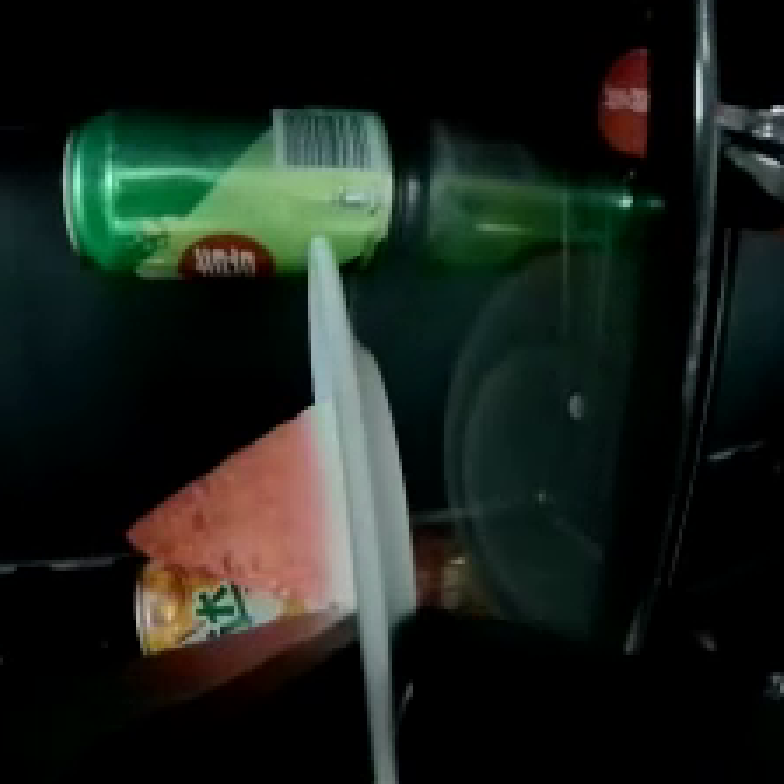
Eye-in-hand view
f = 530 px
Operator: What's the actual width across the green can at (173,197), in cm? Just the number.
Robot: 5.2
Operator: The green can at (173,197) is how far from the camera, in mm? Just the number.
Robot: 159
